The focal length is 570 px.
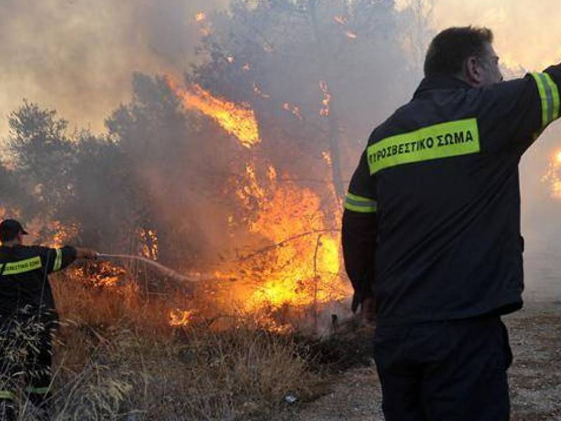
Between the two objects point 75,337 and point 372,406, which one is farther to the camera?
point 75,337

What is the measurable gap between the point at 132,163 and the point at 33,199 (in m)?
4.94

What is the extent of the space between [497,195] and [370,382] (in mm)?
3740

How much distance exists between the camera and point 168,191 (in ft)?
41.0

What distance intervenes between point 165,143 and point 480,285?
12794mm

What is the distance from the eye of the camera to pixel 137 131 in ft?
51.1

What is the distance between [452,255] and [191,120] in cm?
1388

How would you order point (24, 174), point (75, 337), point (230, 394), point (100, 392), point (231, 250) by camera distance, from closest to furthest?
1. point (100, 392)
2. point (230, 394)
3. point (75, 337)
4. point (231, 250)
5. point (24, 174)

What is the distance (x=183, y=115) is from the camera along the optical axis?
1542 centimetres

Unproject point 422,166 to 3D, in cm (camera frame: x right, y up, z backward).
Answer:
(44, 13, -174)

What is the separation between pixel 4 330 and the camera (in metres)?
5.18

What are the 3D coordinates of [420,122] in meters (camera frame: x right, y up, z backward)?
(0.44, 0.28, -1.78)

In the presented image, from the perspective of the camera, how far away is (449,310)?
5.41 feet

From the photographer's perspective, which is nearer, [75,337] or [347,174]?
[75,337]

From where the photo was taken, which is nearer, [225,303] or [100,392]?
[100,392]

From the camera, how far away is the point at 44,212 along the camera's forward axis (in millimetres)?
15234

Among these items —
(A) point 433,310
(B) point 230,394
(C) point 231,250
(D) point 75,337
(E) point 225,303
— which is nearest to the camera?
(A) point 433,310

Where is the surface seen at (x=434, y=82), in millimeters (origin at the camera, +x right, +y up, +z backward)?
(519, 432, -1907)

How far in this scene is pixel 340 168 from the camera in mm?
12359

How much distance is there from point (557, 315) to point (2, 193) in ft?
51.6

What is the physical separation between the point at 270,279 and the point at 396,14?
24.5 feet

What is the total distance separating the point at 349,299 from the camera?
9.01m

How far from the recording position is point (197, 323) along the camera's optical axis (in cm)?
780
